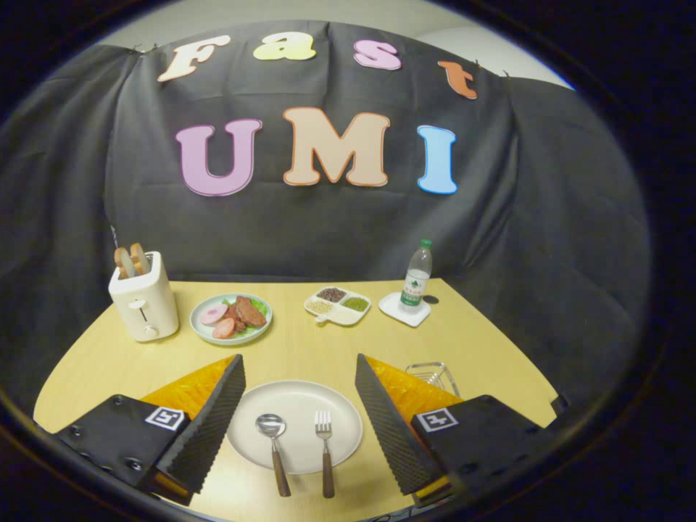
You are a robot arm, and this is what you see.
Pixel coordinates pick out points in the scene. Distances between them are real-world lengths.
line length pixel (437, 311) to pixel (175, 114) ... 118.7cm
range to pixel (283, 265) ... 82.0cm
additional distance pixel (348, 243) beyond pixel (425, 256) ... 23.4cm
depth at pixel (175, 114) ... 52.2cm
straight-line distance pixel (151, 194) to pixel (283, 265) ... 59.5cm
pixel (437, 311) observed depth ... 67.4cm
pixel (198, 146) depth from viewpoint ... 60.0cm
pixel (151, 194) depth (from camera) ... 60.8cm
